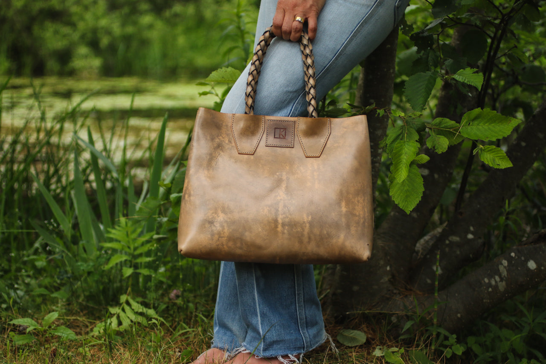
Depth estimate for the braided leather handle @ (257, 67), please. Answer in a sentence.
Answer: The distance from the camera to the braided leather handle @ (257, 67) is 48.3 in.
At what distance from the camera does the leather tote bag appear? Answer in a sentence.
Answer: The leather tote bag appears at a camera distance of 46.1 in.
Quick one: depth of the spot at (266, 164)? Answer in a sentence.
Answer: The camera sees the spot at (266, 164) at a depth of 46.7 in.
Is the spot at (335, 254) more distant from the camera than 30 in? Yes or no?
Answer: yes
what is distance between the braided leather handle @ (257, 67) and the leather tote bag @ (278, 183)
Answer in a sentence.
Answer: The distance of the braided leather handle @ (257, 67) from the leather tote bag @ (278, 183) is about 9.5 in.
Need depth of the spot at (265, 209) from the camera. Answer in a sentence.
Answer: The spot at (265, 209) lies at roughly 45.4 in from the camera.
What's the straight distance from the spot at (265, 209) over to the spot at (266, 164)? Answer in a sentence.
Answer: The spot at (266, 164) lies at a distance from the spot at (265, 209) of about 3.7 in.
